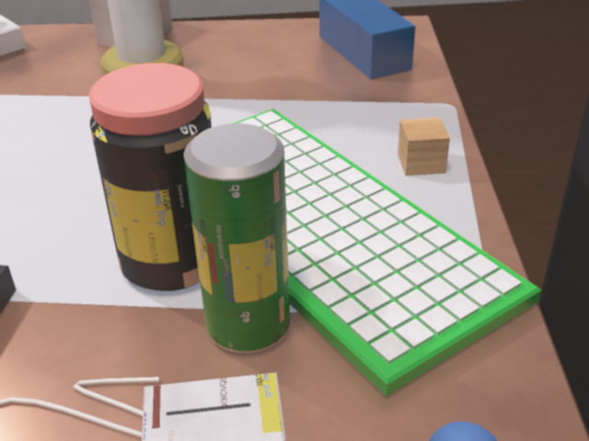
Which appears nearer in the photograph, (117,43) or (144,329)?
(144,329)

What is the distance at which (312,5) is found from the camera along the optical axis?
10.585 feet

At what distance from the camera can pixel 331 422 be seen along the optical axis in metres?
0.422

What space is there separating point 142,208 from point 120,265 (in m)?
0.068

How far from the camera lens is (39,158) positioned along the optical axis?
647mm

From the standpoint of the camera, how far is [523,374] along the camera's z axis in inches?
17.57

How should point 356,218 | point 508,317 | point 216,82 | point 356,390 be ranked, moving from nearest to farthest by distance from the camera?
point 356,390, point 508,317, point 356,218, point 216,82

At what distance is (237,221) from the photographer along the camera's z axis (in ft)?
1.308

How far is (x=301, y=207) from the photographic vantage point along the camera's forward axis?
557 millimetres

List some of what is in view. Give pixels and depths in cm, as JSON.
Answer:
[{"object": "jar", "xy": [149, 169], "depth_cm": 44.4}, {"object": "keyboard", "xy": [383, 266], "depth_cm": 49.9}]

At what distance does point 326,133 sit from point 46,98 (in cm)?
27.7

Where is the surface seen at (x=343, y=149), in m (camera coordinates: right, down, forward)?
(0.042, -0.061, 0.648)

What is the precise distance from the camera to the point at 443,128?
608 mm

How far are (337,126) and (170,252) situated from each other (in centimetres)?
25.1

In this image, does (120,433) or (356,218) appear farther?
(356,218)

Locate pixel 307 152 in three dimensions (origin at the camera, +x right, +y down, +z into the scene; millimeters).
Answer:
(11, -55, 615)

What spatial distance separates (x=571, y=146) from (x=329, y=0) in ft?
5.723

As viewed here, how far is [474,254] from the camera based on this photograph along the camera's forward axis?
50.9 cm
